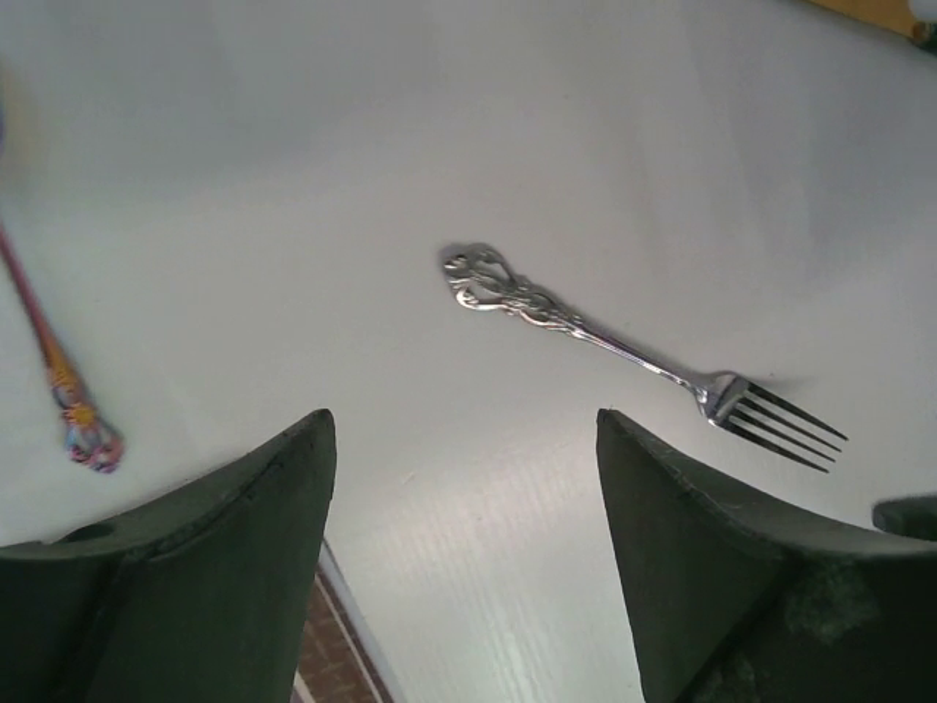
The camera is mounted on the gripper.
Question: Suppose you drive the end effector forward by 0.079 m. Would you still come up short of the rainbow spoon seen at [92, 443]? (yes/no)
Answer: No

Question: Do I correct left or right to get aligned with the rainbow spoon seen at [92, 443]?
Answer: Left

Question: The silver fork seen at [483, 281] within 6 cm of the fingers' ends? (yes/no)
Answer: No

